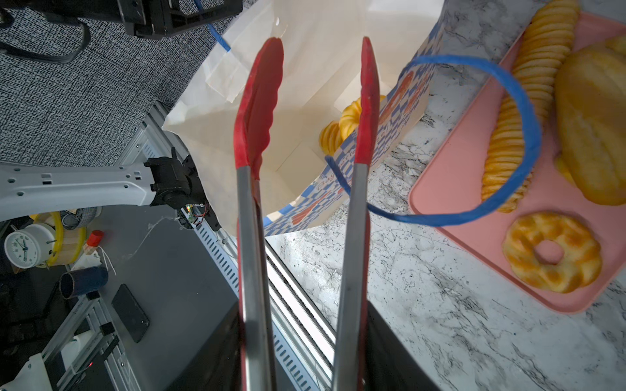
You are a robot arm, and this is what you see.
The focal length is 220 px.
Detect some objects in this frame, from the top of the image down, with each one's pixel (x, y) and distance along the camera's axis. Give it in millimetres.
- long ridged bread: [548, 39]; 325 mm
- pink tray: [451, 182]; 376 mm
- black smartphone: [129, 311]; 587 mm

